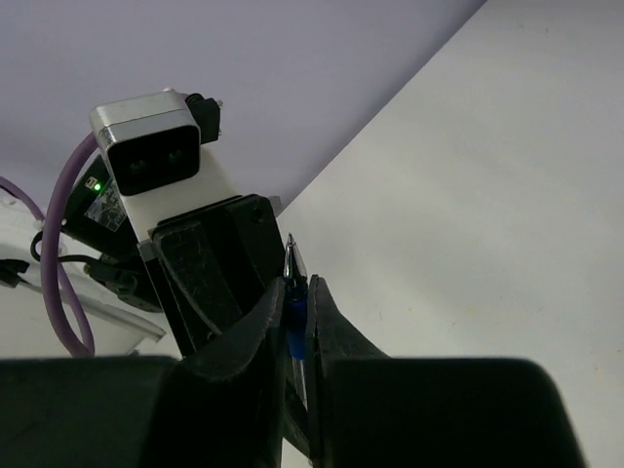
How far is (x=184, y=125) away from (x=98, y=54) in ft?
1.700

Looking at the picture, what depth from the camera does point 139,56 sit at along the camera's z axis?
1.915ft

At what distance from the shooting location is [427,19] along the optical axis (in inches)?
27.27

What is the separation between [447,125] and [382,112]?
0.169m

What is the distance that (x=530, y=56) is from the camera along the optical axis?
525 millimetres

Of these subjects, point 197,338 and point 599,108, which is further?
point 599,108

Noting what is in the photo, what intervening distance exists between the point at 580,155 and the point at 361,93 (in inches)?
16.58

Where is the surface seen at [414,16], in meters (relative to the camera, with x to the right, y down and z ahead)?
(0.181, -0.396, 0.684)

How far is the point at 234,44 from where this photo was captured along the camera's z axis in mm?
617

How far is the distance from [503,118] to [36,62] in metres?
0.656

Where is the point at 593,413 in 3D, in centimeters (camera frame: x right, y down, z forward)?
(20.6, 13.1, 28.1)

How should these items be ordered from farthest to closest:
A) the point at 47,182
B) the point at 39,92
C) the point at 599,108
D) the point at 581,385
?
the point at 47,182
the point at 39,92
the point at 599,108
the point at 581,385

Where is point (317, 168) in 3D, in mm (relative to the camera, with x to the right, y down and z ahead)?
(7, -138, 776)

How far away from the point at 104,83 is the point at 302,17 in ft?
1.086

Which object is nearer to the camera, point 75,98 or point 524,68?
point 524,68

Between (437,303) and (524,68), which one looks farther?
(524,68)

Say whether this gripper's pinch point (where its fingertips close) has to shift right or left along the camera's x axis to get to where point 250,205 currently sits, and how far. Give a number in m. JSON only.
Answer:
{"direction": "left", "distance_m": 0.028}

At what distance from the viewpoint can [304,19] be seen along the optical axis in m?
0.631

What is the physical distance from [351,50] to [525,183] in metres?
0.409

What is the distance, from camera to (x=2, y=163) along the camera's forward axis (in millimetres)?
602

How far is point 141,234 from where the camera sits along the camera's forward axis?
19.3 centimetres

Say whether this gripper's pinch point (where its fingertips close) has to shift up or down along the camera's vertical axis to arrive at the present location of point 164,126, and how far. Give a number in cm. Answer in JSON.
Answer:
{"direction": "up", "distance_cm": 6.9}

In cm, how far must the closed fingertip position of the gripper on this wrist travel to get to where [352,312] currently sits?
36.2

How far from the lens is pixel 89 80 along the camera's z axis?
1.900ft

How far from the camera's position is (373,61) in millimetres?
703

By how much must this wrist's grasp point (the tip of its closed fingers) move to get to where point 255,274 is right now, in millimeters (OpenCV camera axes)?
(-24, 0, 44)

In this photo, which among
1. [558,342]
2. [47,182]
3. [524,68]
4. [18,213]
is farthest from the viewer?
[47,182]
